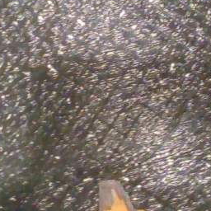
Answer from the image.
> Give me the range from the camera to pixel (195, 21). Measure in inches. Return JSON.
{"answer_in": 10.1}
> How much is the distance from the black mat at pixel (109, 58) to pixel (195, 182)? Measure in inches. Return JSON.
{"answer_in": 3.0}
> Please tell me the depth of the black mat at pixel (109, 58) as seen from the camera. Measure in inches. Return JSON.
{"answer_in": 10.1}
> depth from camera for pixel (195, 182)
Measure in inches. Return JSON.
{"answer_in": 9.7}
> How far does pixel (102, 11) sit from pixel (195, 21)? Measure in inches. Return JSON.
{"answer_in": 1.9}
